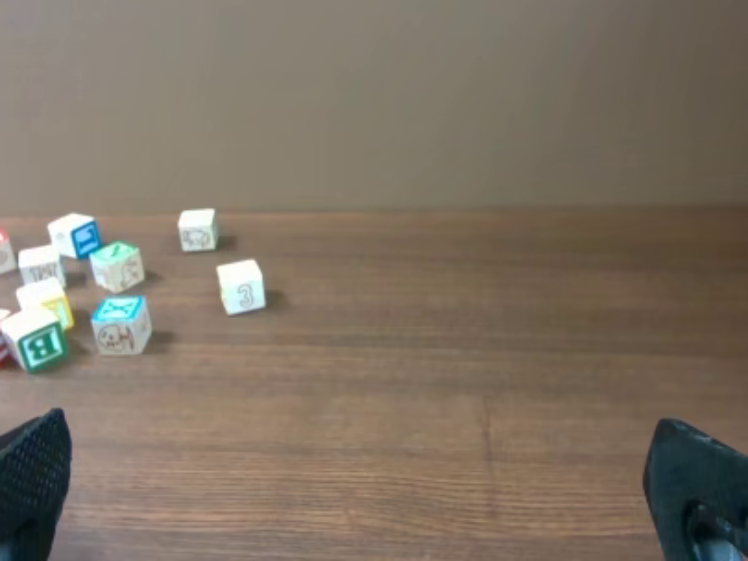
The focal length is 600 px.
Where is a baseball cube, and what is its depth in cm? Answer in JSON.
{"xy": [124, 314], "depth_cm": 41.2}
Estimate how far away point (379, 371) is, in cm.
39.6
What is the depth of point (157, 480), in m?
0.318
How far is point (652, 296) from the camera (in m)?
0.472
